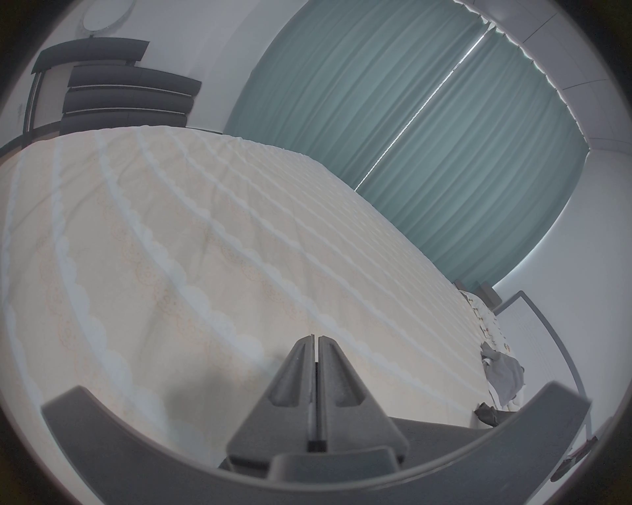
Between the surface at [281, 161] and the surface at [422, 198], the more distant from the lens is the surface at [422, 198].
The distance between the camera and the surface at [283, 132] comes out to 142.0 cm.
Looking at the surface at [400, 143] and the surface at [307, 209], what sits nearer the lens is the surface at [307, 209].
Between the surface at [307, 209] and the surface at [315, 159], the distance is 128.2 cm.
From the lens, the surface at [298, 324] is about 16.2 cm away.
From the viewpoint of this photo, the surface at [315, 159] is 142.4 cm away.
